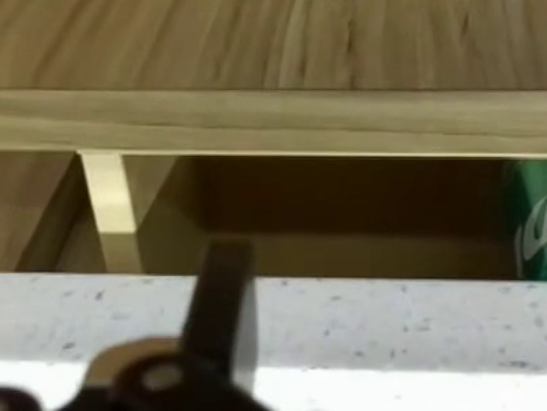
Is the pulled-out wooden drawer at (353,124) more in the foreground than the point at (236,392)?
No.
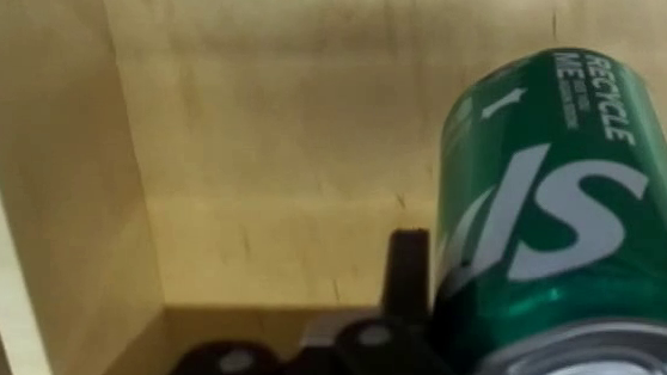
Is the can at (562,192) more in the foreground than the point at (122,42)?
Yes.
